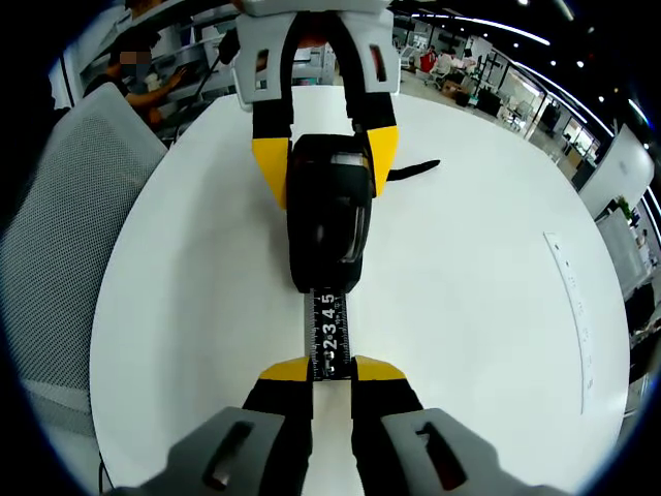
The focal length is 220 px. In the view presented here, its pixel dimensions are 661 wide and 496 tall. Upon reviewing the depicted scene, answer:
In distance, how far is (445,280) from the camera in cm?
16.4

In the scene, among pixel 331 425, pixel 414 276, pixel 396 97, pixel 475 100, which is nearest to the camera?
pixel 331 425

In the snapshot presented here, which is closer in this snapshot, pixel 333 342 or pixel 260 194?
pixel 333 342

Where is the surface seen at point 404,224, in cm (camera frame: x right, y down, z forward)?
(6.2, -2.8, 19.0)

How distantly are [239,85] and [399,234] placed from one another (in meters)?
0.165

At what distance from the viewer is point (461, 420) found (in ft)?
0.345

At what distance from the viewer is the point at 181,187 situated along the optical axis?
0.199 meters

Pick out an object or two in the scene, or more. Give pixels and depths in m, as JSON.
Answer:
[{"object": "white table", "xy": [197, 311], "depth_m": 0.133}, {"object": "blade", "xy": [327, 331], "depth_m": 0.121}, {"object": "thin black strap", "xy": [413, 168], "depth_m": 0.226}]

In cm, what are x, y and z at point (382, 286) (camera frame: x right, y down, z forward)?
(3.5, 2.3, 15.7)

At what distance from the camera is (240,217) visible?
18.0 cm

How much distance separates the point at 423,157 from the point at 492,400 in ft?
0.954

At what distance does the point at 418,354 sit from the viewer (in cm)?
13.2

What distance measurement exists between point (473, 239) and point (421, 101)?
44.5cm

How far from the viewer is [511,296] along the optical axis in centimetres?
16.1

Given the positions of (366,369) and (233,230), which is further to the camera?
(233,230)

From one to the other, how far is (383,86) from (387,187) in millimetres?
119

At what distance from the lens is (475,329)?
14.3 centimetres

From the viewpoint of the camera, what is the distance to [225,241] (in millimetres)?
166
